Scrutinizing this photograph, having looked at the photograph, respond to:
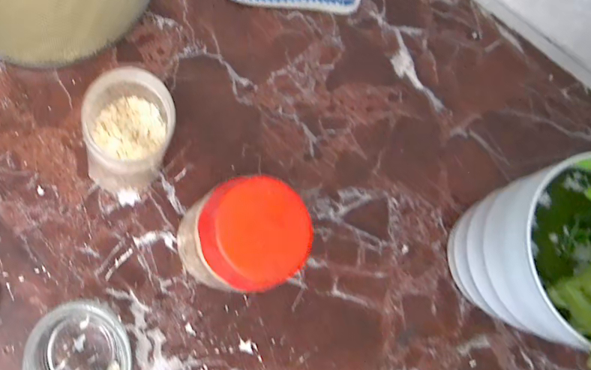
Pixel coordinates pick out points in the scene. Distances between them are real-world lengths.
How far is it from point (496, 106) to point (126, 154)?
0.384 metres

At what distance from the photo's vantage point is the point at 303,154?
1.633 ft

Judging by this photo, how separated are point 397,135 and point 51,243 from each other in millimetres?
336

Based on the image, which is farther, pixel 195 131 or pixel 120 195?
pixel 195 131

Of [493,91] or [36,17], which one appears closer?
[36,17]

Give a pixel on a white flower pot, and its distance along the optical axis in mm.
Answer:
[499, 248], 440 mm

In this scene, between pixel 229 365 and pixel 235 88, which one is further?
pixel 235 88

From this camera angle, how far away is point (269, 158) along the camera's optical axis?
1.594 ft

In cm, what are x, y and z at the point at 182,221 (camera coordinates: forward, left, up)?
(41.9, 9.5, -2.9)

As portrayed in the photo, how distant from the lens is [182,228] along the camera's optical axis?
1.347 feet

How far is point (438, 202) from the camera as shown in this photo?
53.4 centimetres

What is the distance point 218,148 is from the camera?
1.543 ft

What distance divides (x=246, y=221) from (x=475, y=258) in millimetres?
217

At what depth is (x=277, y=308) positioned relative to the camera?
18.37 inches

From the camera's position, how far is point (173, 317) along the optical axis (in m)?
0.434

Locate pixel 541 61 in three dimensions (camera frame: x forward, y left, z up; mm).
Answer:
(597, -225, 115)

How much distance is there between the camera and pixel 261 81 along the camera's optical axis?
495 mm

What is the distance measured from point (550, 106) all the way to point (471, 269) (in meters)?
0.201
